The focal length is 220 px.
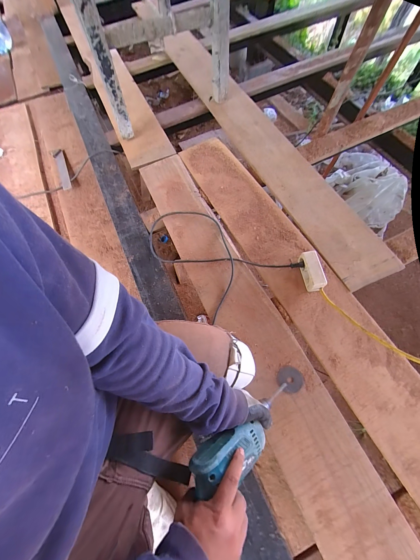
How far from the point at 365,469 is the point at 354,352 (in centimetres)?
24.9

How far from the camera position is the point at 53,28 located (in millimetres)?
1561

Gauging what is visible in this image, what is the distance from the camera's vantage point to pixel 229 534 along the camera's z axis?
280 mm

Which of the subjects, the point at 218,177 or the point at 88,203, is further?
the point at 88,203

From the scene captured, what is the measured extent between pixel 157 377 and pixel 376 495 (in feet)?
1.84

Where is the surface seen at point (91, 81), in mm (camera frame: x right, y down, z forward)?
(-660, -1101, 1227)

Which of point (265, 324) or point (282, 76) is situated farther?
point (282, 76)

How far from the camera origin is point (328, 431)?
0.51m

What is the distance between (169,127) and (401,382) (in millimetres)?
1325

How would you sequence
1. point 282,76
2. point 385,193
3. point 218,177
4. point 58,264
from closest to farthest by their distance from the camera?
point 58,264, point 218,177, point 282,76, point 385,193

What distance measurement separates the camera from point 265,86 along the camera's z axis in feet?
4.20

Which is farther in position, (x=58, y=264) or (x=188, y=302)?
(x=188, y=302)

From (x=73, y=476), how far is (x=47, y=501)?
0.02 meters

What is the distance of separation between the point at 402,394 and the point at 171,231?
0.78 metres

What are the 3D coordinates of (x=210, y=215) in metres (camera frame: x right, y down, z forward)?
(0.002, -0.225, 0.768)

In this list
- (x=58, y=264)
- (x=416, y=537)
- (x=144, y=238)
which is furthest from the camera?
(x=144, y=238)

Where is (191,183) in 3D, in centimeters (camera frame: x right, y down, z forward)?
(-6.9, -36.7, 84.0)

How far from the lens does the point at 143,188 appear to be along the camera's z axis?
2120 mm

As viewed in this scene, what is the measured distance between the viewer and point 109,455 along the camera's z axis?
314mm

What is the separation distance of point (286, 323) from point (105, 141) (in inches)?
43.73

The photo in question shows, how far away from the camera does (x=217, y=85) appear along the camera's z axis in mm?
1096

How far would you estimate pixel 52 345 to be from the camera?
0.17 metres

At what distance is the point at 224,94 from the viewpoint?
43.50 inches
